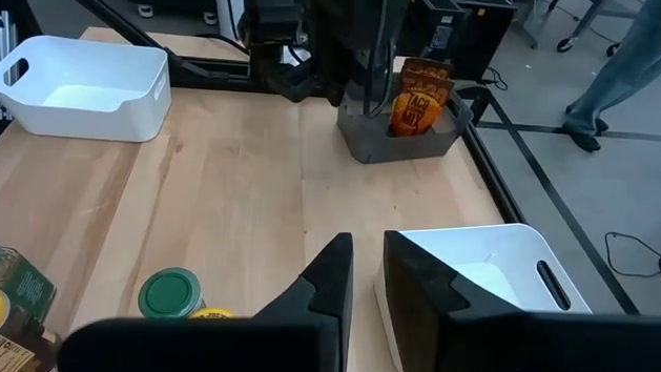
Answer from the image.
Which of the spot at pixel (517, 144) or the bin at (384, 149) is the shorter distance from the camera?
the bin at (384, 149)

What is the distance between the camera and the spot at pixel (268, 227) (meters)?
0.441 m

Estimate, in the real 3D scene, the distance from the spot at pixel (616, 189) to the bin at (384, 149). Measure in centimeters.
207.0 cm

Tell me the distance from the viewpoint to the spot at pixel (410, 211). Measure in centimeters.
49.3 cm

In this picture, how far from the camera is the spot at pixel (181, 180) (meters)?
0.470 m

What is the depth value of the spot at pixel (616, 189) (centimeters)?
191.2 cm

